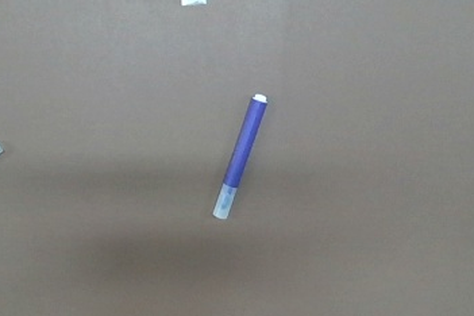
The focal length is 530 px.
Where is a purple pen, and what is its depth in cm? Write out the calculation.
Location: (258, 103)
Opposite edges: (218, 218), (261, 94)
Apparent span = √((261 - 218)² + (218 - 94)²) = 131 px
True span ≈ 13.4 cm
Distance from the camera = focal length · true span / apparent span = 530 · 13.4 / 131 = 54.2 cm
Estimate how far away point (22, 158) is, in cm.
53.8
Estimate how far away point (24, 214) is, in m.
0.548
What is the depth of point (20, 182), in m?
0.542
